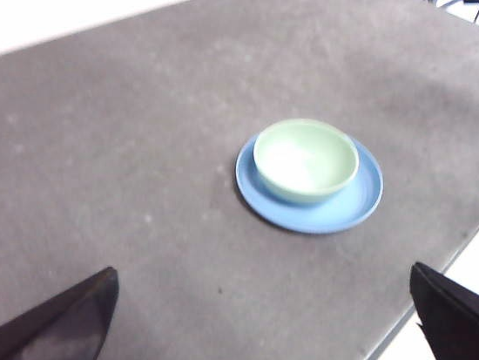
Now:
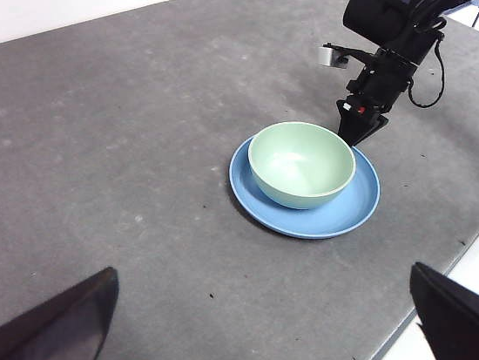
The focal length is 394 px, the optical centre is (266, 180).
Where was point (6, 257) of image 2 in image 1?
[22, 258]
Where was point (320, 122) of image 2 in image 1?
[323, 119]
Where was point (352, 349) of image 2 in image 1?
[357, 340]
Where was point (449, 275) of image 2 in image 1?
[450, 269]
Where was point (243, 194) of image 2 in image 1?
[249, 192]
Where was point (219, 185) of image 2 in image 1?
[226, 184]
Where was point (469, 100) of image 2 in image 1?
[471, 94]
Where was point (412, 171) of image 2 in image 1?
[414, 166]
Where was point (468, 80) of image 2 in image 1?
[470, 75]
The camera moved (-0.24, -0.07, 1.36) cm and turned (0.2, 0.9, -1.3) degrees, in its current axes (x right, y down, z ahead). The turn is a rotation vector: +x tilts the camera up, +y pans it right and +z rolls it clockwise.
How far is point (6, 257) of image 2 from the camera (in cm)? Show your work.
Same point in image 1: (22, 258)
Lens distortion: small
Without the rotation = (22, 258) rotated by (-0.2, -0.9, 1.3) degrees = (11, 255)
Disparity in x = 11 - 6 = 5 px, too small to triangulate
Depth ~ 42.6 cm
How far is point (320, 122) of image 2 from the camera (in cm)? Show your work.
Same point in image 1: (323, 119)
Lens distortion: small
Without the rotation = (323, 119) rotated by (-0.2, -0.9, 1.3) degrees = (318, 122)
Disparity in x = 318 - 320 = -2 px, too small to triangulate
Depth ~ 64.4 cm
